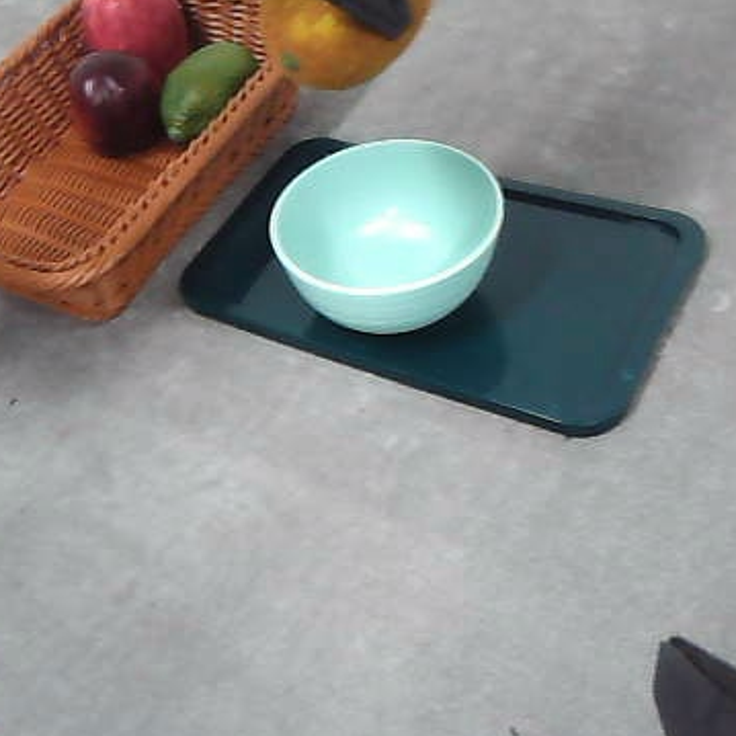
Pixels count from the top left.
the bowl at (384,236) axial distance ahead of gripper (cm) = 42.9
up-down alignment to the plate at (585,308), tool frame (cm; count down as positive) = 3.6
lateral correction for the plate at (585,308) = right
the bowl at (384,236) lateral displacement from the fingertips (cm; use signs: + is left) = -3.9
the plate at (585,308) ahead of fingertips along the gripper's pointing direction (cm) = 37.9
